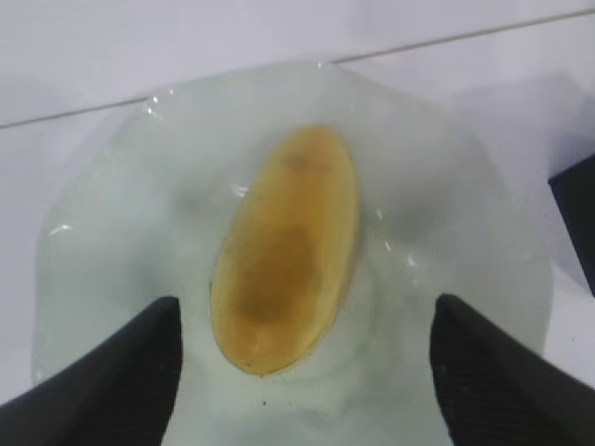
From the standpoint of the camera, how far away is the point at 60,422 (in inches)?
2.63

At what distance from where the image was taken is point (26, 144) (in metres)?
0.26

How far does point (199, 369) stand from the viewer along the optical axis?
0.23 meters

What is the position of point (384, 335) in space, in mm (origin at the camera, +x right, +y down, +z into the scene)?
(44, 67, 238)

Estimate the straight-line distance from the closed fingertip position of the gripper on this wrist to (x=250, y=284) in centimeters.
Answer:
6.6

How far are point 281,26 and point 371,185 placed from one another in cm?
12.3

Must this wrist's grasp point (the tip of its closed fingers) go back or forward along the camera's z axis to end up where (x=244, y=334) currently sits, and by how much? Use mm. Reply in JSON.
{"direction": "forward", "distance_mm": 59}

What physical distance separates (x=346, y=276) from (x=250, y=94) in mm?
101

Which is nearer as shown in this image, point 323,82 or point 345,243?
point 345,243

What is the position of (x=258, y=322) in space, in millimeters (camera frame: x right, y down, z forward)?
(-15, 45, 179)

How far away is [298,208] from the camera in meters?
0.19

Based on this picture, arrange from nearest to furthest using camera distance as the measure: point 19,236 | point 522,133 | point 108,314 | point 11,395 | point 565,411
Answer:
point 565,411 → point 108,314 → point 11,395 → point 19,236 → point 522,133

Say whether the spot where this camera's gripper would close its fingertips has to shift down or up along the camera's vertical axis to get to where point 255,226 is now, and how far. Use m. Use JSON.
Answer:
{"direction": "up", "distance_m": 0.024}

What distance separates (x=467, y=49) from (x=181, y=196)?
0.20 metres

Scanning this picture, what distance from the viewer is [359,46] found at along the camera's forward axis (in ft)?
0.94

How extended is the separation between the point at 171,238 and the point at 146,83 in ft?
0.33

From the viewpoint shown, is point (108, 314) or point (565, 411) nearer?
point (565, 411)

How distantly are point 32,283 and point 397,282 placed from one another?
0.636 ft

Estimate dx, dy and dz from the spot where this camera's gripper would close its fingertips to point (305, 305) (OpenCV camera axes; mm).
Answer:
(0, 7, 61)

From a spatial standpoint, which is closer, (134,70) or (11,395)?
(11,395)

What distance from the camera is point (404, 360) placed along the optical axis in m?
0.23

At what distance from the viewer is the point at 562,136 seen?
27.6 centimetres

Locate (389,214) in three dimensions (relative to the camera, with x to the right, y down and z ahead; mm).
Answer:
(49, 4, 247)

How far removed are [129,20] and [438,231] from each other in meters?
0.23

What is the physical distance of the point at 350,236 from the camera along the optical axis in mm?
197

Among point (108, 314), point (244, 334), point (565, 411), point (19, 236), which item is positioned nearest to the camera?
point (565, 411)

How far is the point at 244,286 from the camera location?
18.3 cm
